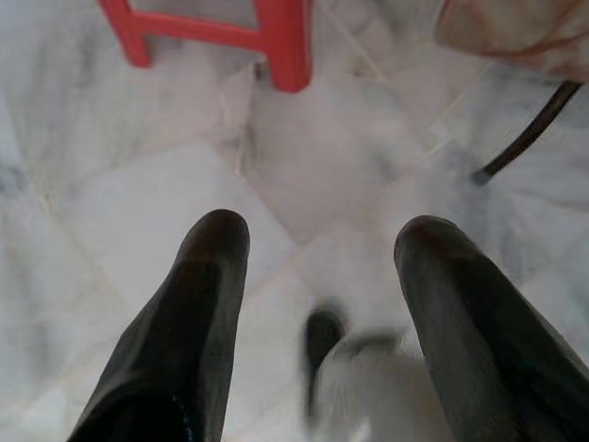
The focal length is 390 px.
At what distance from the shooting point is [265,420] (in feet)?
2.040

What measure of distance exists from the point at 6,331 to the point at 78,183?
0.916ft

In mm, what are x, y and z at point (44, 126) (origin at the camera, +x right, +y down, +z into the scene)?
(-459, -175, 700)

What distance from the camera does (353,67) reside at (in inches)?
27.77

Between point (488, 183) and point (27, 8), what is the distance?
95.1 cm

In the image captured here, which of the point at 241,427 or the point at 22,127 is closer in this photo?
the point at 241,427

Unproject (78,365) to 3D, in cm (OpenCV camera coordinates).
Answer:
(-36.3, 24.4, 64.3)

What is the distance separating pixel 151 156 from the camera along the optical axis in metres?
0.685

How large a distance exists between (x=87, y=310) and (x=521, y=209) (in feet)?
2.541

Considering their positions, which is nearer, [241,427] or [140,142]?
[241,427]

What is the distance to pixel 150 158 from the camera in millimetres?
685

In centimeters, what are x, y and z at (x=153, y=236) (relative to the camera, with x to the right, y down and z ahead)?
(-24.6, 2.7, 66.7)

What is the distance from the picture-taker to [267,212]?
667 mm

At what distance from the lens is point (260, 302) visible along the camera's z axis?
0.646m

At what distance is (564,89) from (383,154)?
10.76 inches

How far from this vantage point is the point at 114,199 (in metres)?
0.677

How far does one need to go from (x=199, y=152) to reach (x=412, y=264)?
63.7 centimetres

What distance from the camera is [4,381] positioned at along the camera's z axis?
0.643 metres

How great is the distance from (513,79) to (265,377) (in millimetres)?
706

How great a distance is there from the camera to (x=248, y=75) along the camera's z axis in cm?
70.2
